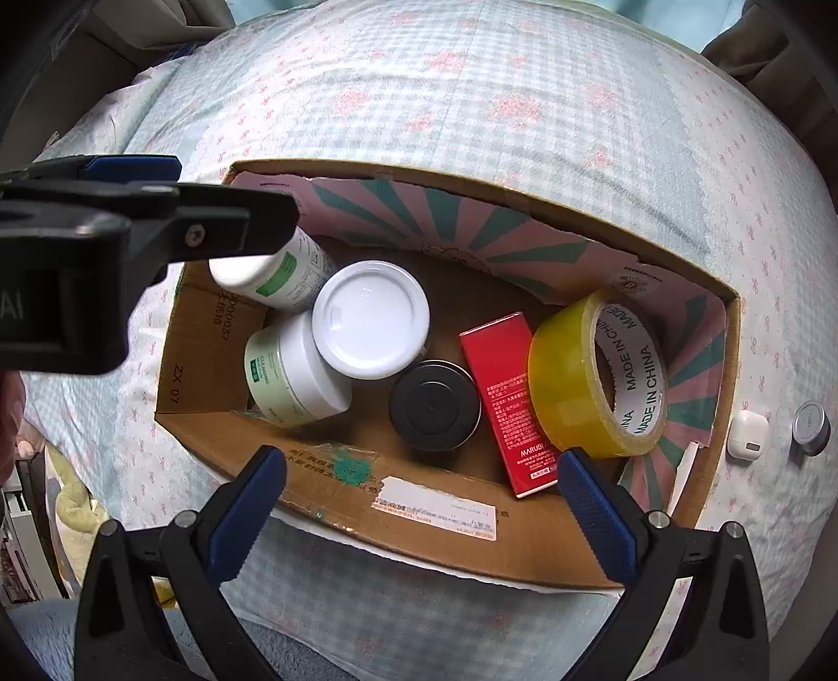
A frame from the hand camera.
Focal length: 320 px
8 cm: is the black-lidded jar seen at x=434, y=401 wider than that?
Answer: No
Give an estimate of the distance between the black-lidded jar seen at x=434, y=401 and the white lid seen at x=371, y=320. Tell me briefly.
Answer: Looks like 5.7 cm.
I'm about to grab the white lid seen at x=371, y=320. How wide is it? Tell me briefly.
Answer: 6.7 cm or so.
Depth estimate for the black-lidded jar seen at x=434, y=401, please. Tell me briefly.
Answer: About 17.7 cm.
